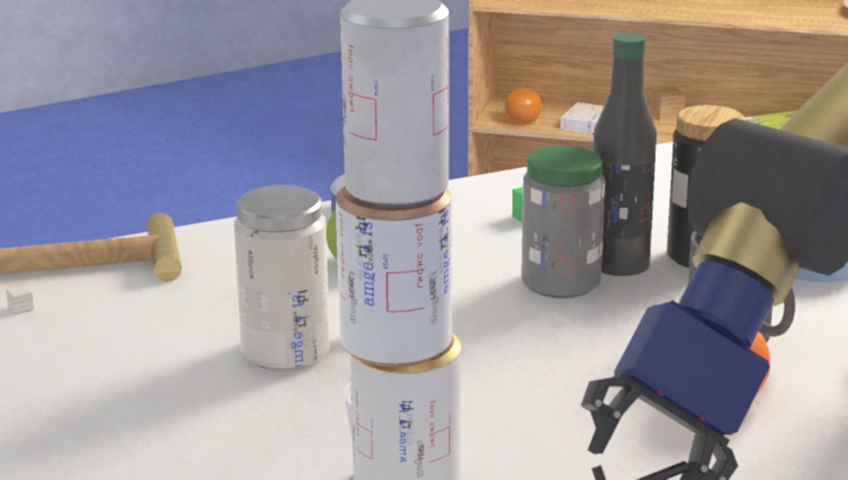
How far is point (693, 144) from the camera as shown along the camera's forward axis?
5.305 feet

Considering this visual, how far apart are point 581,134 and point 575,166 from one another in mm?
1736

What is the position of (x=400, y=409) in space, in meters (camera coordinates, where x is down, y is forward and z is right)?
(0.111, 1.123, -0.015)

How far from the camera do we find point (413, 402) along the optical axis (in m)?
1.121

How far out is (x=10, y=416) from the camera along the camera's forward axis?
141.6 centimetres

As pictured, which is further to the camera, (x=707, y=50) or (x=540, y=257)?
(x=707, y=50)

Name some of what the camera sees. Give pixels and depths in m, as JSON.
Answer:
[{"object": "hammer", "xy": [103, 252], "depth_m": 1.673}, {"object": "bottle", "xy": [627, 162], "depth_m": 1.609}]

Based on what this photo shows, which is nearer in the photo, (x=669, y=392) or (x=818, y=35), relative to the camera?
(x=669, y=392)

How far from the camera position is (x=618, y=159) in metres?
1.609

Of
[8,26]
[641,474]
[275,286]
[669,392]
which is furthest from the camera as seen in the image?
[8,26]

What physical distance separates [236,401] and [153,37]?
2.996 m

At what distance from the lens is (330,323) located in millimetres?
1568

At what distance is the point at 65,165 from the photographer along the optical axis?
3.852 m

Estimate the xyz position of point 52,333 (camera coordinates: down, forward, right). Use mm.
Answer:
(85, 1554, -337)

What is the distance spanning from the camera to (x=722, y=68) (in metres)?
3.371

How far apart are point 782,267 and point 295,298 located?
46.0 centimetres

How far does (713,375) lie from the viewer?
3.764 ft

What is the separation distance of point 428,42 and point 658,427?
1.610ft
